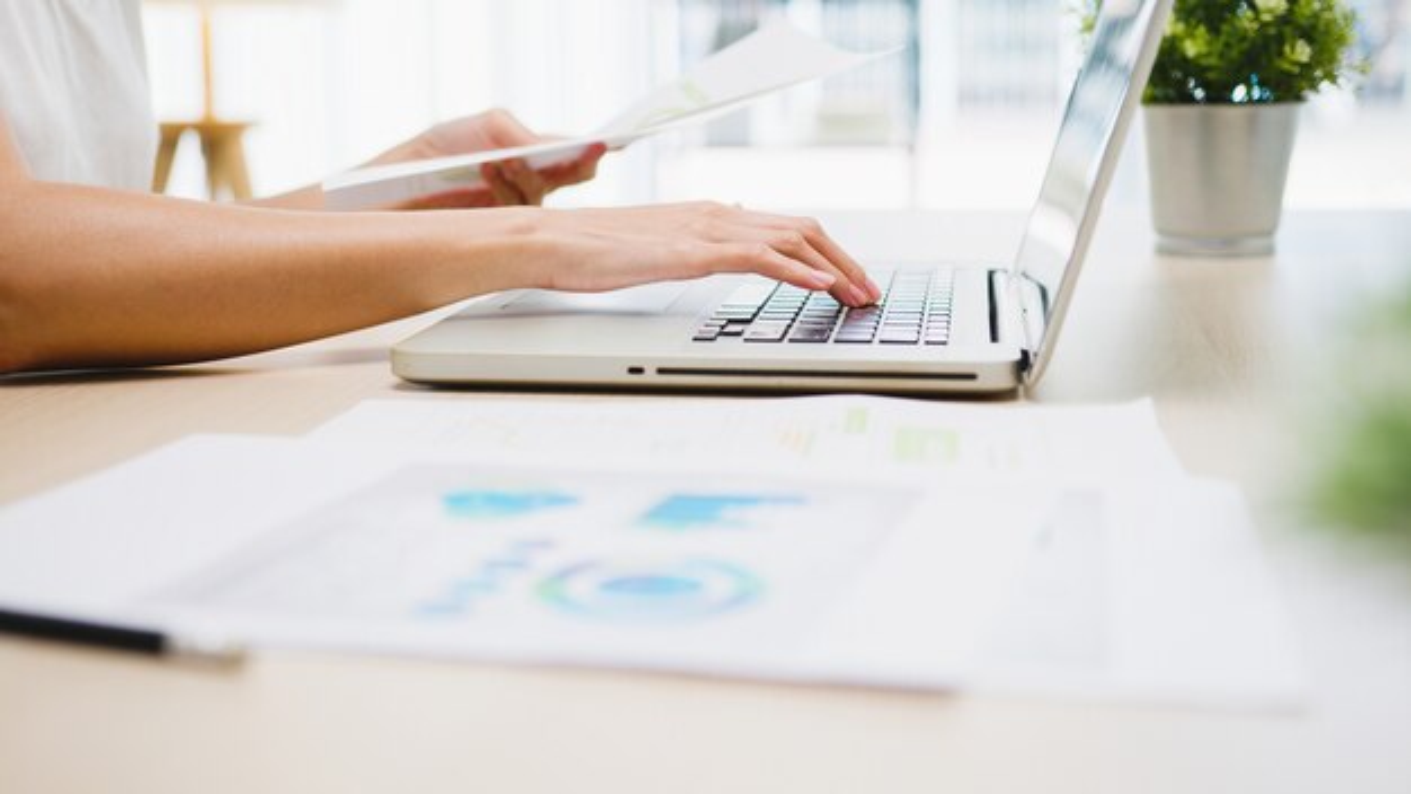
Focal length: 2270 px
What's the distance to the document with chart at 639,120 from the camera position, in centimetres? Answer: 103 cm
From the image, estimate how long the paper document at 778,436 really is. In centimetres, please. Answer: 28 cm
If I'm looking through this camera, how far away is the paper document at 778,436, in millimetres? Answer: 751 mm
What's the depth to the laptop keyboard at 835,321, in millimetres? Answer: 889 mm
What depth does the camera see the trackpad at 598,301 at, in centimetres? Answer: 95 cm
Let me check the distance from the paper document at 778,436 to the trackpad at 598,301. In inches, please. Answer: 8 in
